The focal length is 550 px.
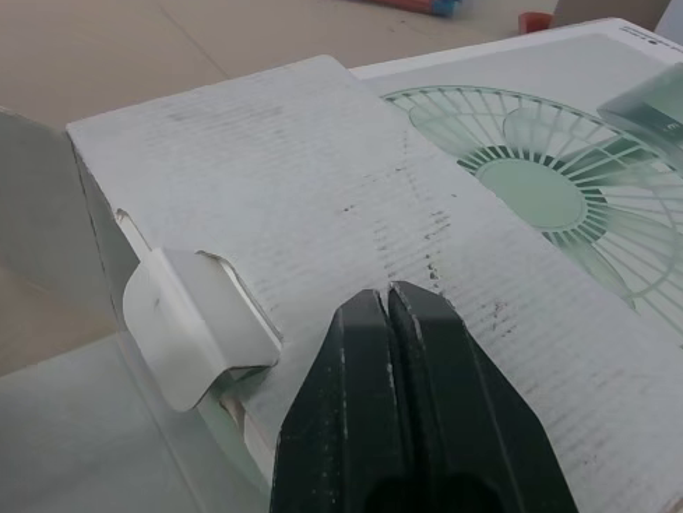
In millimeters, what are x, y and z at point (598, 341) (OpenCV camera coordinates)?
(51, 17, 108)

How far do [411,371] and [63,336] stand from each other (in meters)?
0.162

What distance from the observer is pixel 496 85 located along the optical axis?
0.614ft

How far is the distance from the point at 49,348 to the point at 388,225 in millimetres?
136

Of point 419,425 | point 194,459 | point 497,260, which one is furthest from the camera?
point 194,459

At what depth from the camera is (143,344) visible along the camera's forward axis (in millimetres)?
105

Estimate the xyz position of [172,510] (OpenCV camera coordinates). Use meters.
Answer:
(-0.049, 0.074, 0.156)

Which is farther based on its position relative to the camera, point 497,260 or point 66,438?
point 66,438

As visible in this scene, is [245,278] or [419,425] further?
[245,278]

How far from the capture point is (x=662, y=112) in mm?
188

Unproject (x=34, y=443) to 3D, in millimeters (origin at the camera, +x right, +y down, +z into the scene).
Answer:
(-96, 58, 166)

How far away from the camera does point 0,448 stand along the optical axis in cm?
16.4

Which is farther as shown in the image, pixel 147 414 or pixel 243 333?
pixel 147 414

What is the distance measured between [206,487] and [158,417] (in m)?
0.029

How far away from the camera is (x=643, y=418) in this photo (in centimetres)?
9.6

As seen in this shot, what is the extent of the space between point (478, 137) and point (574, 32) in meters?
0.108

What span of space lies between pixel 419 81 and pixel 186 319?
12.2 centimetres

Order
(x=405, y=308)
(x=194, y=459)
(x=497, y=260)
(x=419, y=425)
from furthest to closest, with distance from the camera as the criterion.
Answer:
(x=194, y=459)
(x=497, y=260)
(x=405, y=308)
(x=419, y=425)

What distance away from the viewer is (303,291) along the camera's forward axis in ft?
0.367

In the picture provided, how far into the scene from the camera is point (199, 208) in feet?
0.405

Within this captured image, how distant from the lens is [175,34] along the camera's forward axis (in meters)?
0.373

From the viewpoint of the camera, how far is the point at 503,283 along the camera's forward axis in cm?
11.7

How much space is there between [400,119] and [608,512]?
0.112m
